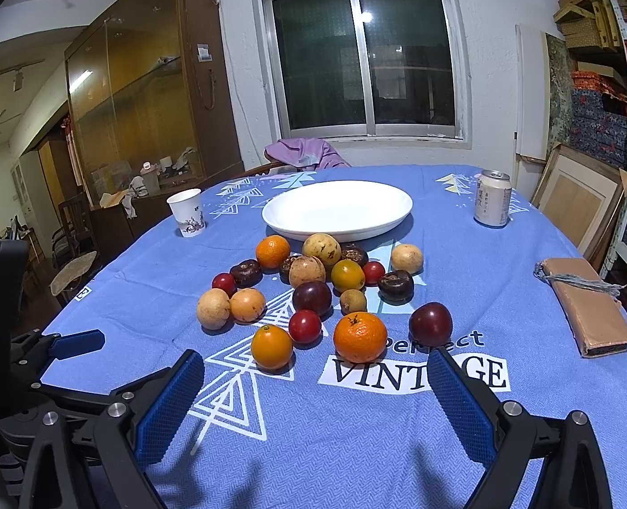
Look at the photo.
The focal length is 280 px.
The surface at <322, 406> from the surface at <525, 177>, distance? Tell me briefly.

Straight line: 1.73 m.

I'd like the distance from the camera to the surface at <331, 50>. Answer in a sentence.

I'd estimate 1.34 m.

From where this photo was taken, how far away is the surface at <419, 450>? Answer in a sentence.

The camera is 0.14 m from the surface at <419, 450>.

